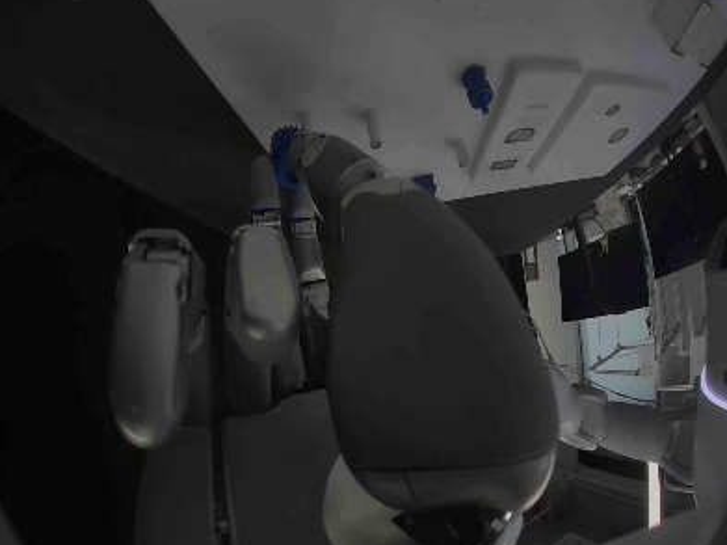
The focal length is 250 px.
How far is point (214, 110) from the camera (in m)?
0.128
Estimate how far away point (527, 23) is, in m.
0.086
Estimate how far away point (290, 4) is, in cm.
8.2
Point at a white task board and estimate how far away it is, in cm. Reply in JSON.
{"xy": [393, 2], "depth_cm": 8.5}
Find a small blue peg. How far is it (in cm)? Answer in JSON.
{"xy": [475, 86], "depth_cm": 11.4}
